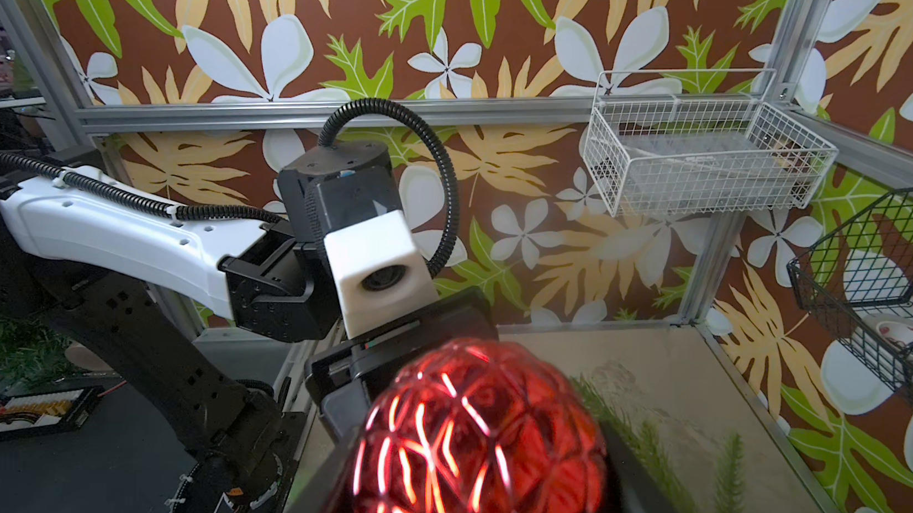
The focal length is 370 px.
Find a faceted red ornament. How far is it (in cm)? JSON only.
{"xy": [479, 471], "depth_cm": 6.2}
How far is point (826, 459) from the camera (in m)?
0.519
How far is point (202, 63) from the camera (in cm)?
51.2
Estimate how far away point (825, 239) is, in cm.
50.8
